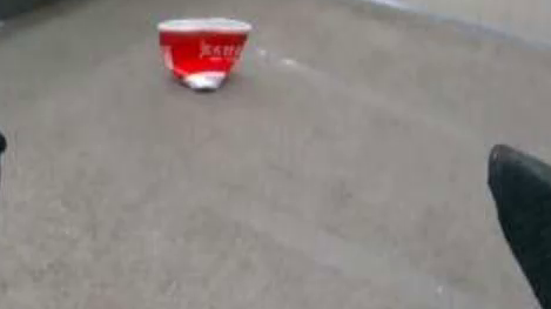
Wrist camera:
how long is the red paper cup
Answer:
130 mm
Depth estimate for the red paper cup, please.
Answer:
952 mm
